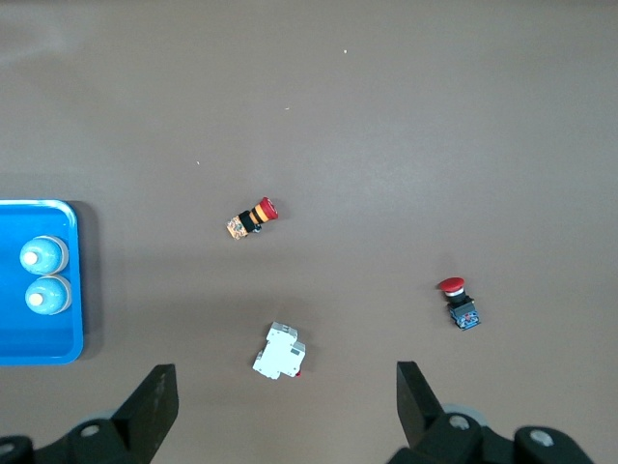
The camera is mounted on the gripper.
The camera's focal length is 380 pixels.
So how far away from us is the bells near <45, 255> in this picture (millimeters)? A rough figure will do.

Roughly 574 mm.

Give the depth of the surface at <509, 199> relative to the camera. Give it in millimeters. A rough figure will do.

Roughly 600 mm.

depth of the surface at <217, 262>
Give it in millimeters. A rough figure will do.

Roughly 610 mm.

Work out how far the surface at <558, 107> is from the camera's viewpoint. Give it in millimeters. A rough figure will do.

Roughly 590 mm.

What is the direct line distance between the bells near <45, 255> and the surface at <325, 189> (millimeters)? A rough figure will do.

Roughly 448 mm.

